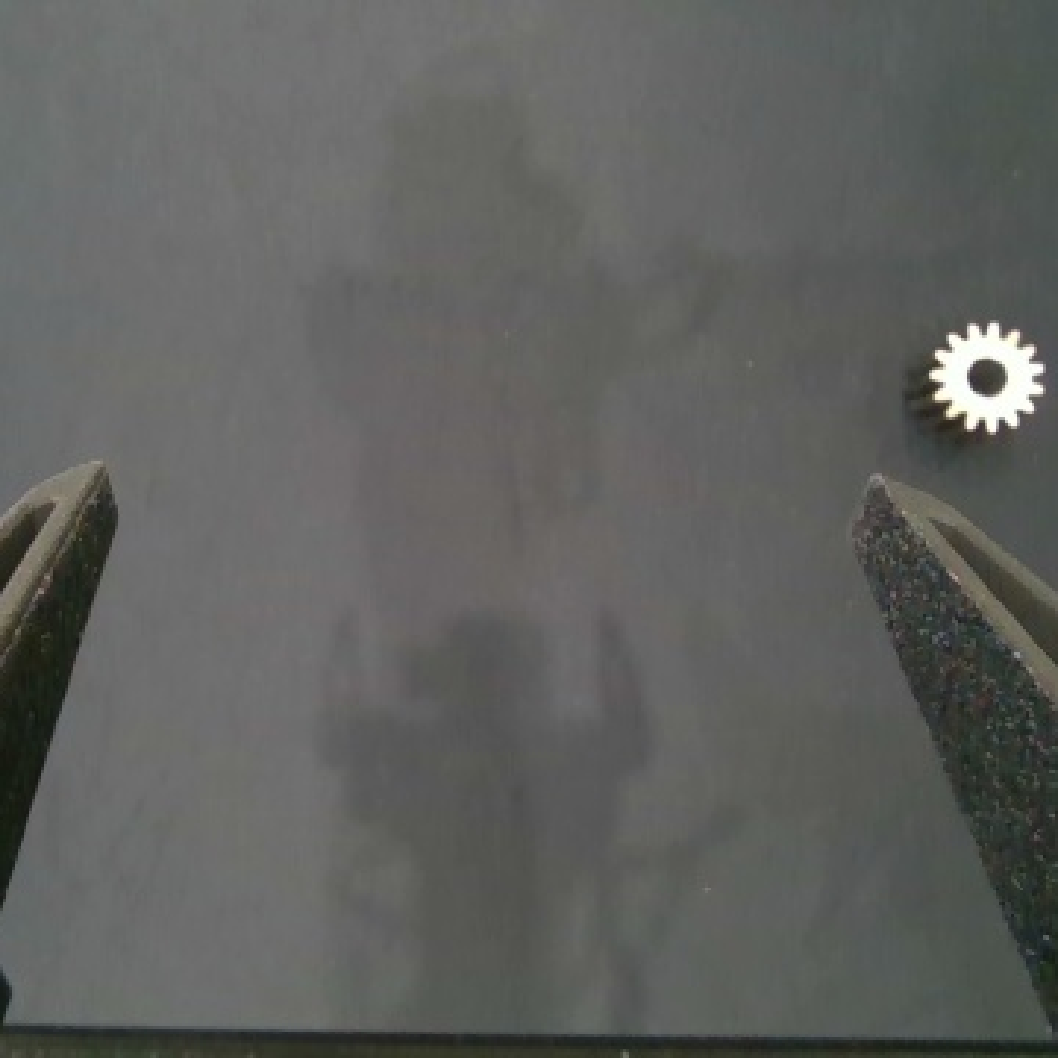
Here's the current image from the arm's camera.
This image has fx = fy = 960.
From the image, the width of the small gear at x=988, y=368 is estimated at four centimetres.
